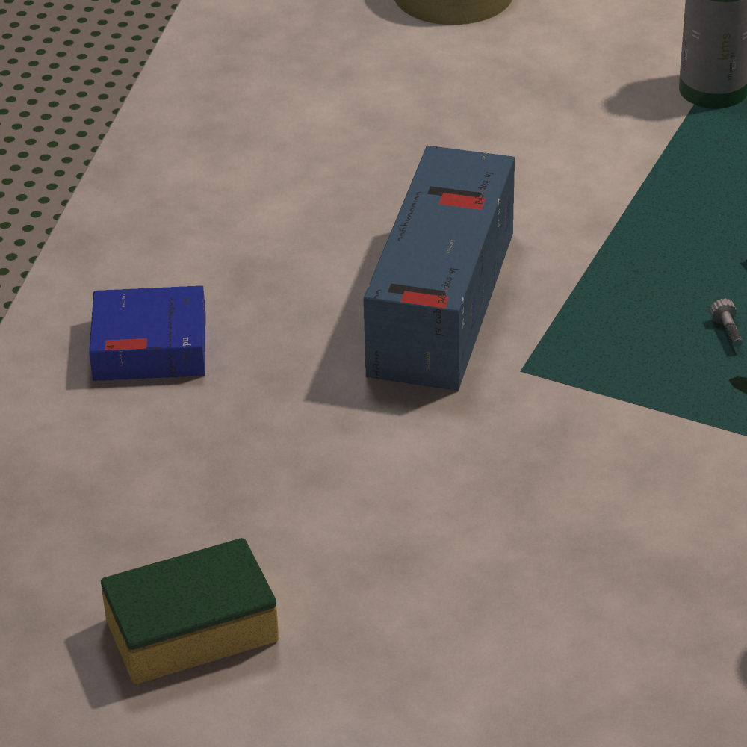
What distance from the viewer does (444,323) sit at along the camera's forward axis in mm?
1648

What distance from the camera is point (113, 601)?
1476 mm

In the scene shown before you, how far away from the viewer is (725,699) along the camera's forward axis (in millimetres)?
1453

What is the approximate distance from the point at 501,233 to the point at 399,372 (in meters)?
0.160

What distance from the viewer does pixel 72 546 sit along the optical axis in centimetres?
157.1

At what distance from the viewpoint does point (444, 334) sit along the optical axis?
1654 millimetres

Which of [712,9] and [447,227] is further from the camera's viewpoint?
[712,9]

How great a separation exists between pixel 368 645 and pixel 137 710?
0.514 feet

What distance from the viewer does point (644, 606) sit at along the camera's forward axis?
1517 millimetres

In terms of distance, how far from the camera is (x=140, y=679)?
1.469 metres

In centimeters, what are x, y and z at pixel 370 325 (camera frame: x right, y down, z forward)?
(-0.2, -3.5, 166.7)

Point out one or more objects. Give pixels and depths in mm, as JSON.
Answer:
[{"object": "sponge", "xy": [190, 610], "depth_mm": 1468}, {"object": "bolt", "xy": [726, 317], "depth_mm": 1725}]

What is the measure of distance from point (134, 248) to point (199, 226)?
5.8 centimetres

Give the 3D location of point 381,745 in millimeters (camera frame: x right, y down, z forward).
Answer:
(5, 233, 1430)

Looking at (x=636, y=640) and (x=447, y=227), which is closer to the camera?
(x=636, y=640)

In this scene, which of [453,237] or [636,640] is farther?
[453,237]

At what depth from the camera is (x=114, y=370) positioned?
5.570 feet

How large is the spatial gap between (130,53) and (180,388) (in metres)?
1.865
